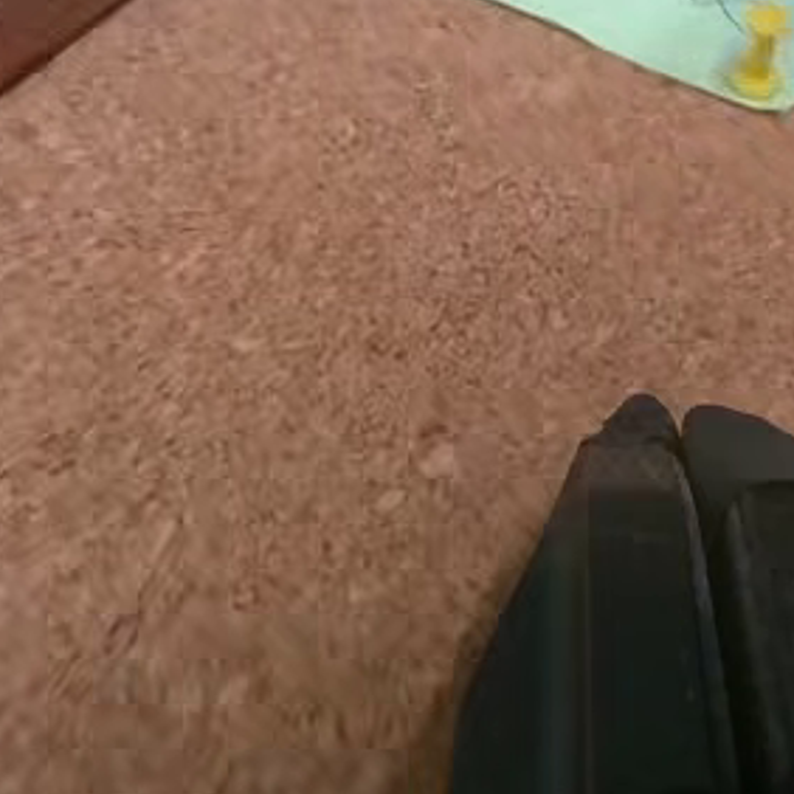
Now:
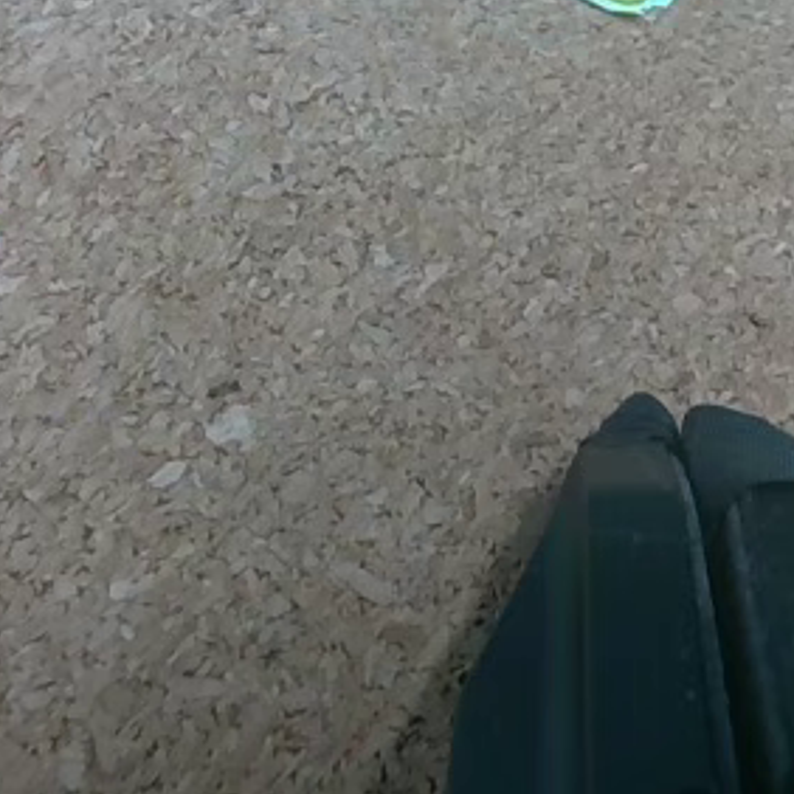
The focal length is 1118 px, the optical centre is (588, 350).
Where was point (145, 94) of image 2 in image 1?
[352, 185]
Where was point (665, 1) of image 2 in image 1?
[793, 98]
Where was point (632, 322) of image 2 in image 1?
[777, 376]
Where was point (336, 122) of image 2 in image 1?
[513, 206]
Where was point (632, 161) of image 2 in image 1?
[770, 237]
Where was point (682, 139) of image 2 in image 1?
out of view
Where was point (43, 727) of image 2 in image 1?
[299, 704]
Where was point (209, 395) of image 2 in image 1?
[421, 435]
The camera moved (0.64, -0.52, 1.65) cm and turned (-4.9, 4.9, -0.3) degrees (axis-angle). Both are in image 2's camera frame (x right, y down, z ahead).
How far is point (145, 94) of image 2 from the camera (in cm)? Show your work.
Same point in image 1: (352, 185)
Lens distortion: small
Without the rotation = (352, 185) rotated by (4.9, -4.9, 0.3) degrees = (246, 79)
Shift in x = 246 - 145 = 101 px
Pixels from centre = 246 - 588 = -342 px
Depth = (focal length · move right - pixels from centre · move ahead) / shift = (1118 · 0.64 - (-342) · 1.65) / 101 = (715.52 - (-564.3)) / 101 = 1279.82 / 101 = 12.7 cm
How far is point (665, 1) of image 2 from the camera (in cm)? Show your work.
Same point in image 1: (793, 98)
Lens distortion: small
Without the rotation = (793, 98) rotated by (4.9, -4.9, 0.3) degrees = (701, 0)
Shift in x = 701 - 665 = 36 px
Pixels from centre = 701 - 588 = 113 px
Depth = (focal length · move right - pixels from centre · move ahead) / shift = (1118 · 0.64 - 113 · 1.65) / 36 = (715.52 - 186.45) / 36 = 529.07 / 36 = 14.7 cm
